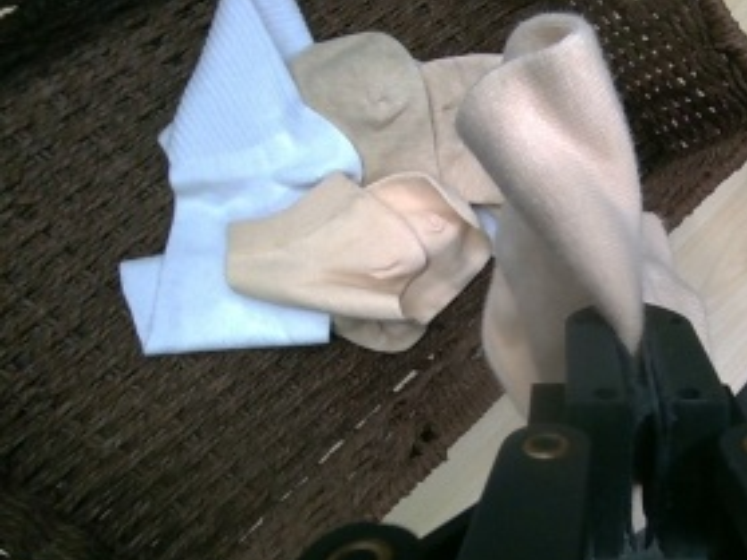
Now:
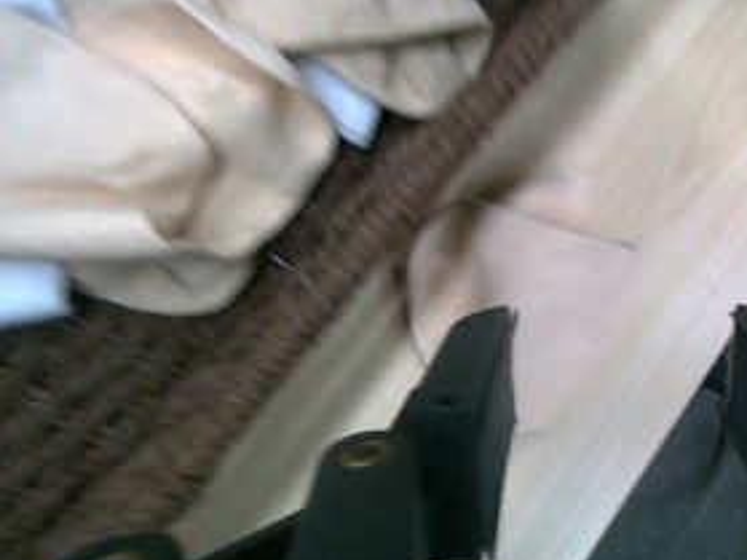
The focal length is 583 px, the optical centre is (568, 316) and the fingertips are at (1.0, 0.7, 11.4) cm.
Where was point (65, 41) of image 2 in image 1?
[368, 195]
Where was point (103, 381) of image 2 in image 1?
[327, 385]
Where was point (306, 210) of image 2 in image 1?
[460, 297]
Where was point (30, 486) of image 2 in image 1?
[279, 441]
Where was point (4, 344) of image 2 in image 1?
[281, 354]
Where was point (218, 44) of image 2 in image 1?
[441, 200]
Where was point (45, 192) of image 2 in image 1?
[339, 276]
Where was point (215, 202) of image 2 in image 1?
[413, 286]
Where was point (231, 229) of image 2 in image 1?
[421, 304]
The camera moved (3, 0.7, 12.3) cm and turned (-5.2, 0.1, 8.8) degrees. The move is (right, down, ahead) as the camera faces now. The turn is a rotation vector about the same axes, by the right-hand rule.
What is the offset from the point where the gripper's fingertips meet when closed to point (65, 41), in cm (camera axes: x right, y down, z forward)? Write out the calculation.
Match in image 1: (368, 195)
Lens distortion: small
Corrected for the turn = (368, 195) rotated by (5.2, -0.1, -8.8) degrees = (342, 172)
Parallax in x = 342 - 65 = 277 px
Pixels from centre = 342 - 568 = -226 px
Depth = (focal length × move right - pixels from centre × move ahead) / parallax = (583 × 3 - (-226) × 12.3) / 277 = (1749 - (-2779.8)) / 277 = 4528.8 / 277 = 16.3 cm
Right of the camera ≈ -14.2 cm
Down from the camera ≈ -7.8 cm
From the fingertips = (right, down, depth) - fingertips = (-14.2, -7.8, 16.3) - (1.0, 0.7, 11.4) = (-15.2, -8.5, 4.9) cm
Would closing now pinch that exact spot? no
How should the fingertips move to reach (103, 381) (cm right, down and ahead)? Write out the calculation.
Match in image 1: (327, 385)
Lens distortion: small
Corrected for the turn = (327, 385) rotated by (5.2, -0.1, -8.8) degrees = (337, 368)
Parallax in x = 337 - 103 = 234 px
Pixels from centre = 337 - 568 = -231 px
Depth = (focal length × move right - pixels from centre × move ahead) / parallax = (583 × 3 - (-231) × 12.3) / 234 = (1749 - (-2841.3)) / 234 = 4590.3 / 234 = 19.6 cm
Right of the camera ≈ -15.8 cm
Down from the camera ≈ 2.2 cm
From the fingertips = (right, down, depth) - fingertips = (-15.8, 2.2, 19.6) - (1.0, 0.7, 11.4) = (-16.8, 1.5, 8.2) cm
Would closing now pinch that exact spot? no
